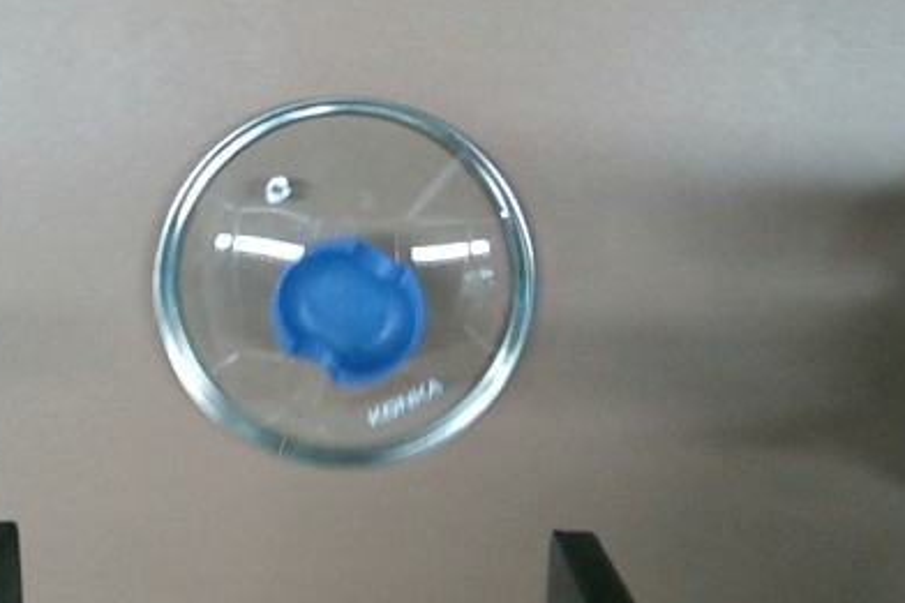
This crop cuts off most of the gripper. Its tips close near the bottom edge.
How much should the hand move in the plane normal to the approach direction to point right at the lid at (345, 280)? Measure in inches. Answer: 0.4 right / 1.2 up
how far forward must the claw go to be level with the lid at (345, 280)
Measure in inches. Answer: 7.4
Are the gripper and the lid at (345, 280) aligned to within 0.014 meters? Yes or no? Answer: No
